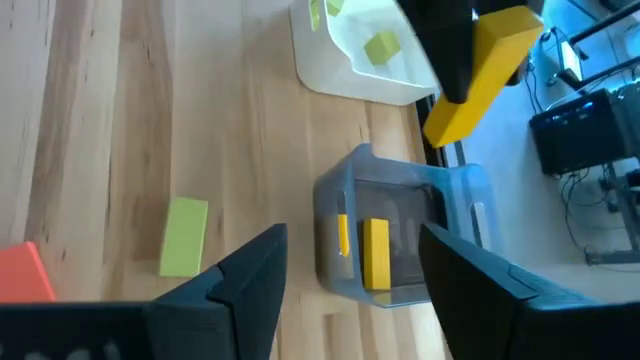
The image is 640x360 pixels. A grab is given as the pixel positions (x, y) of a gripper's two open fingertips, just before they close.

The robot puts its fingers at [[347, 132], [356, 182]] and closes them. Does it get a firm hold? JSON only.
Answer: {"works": false, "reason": "off_balance"}

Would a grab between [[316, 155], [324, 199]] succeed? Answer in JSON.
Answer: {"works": false, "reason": "finger_hits_object"}

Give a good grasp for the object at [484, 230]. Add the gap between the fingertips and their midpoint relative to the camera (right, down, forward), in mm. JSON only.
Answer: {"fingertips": [[395, 227], [401, 309]], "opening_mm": 88, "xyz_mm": [80, 94, 354]}

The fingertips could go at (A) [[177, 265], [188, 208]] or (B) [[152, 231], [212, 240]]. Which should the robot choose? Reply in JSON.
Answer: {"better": "B", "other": "too_narrow"}

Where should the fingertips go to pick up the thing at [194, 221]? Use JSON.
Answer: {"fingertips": [[148, 235], [214, 241]]}

